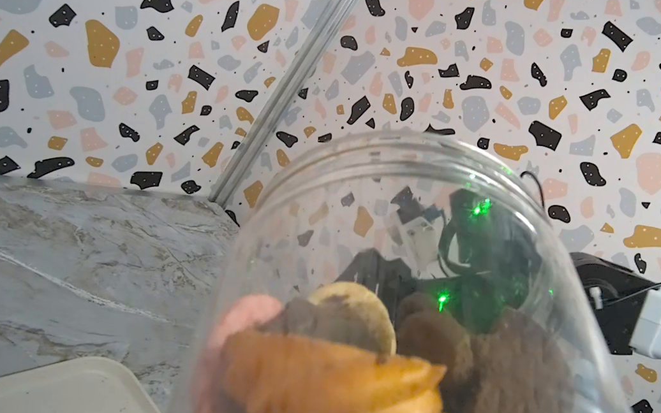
### So how far away from us is pixel (115, 127) in this picture?
approximately 0.689m

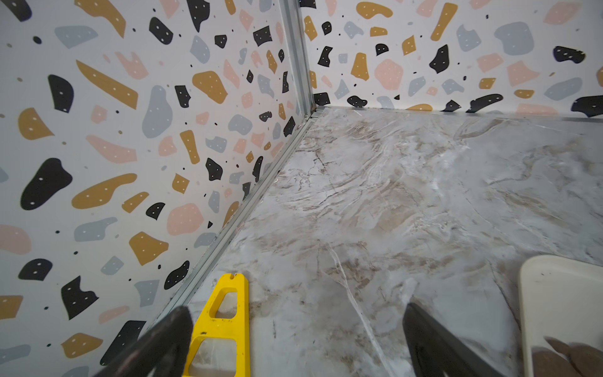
### So how far away from us is pixel (306, 129) in this picture?
approximately 0.488m

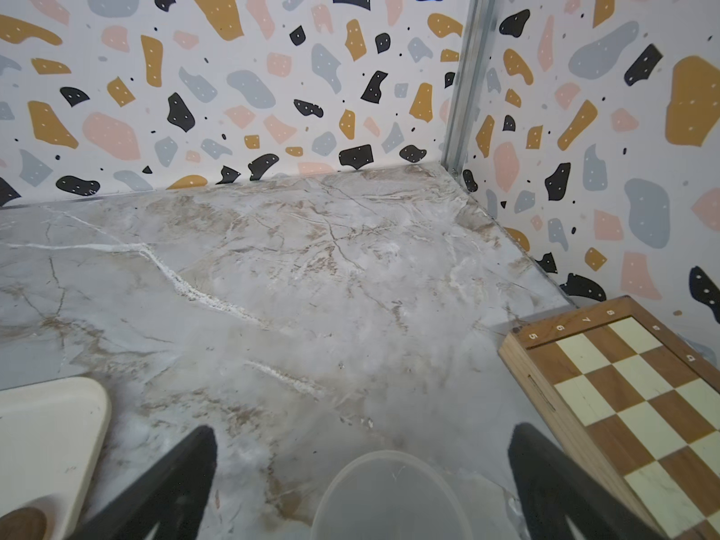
### So how far away from us is pixel (537, 519) in this picture?
approximately 0.082m

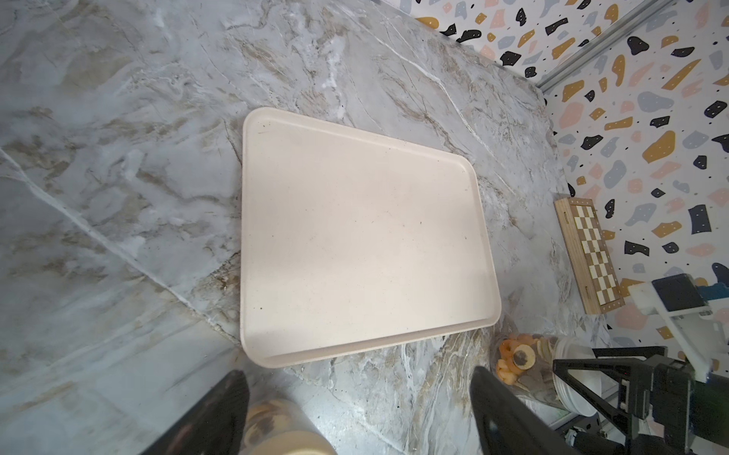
### So how far away from us is pixel (380, 262) in this picture?
approximately 0.333m

